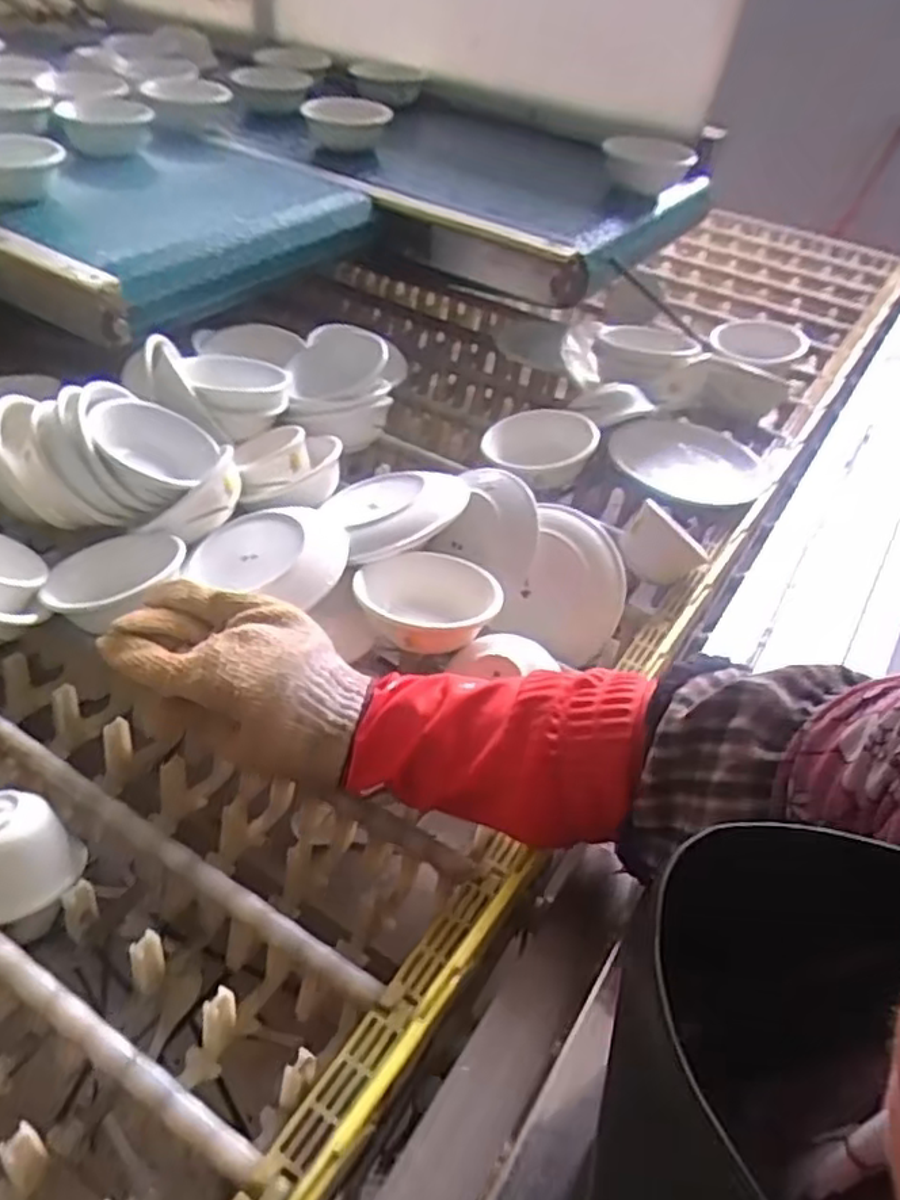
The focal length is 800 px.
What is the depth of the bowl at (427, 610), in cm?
64.2
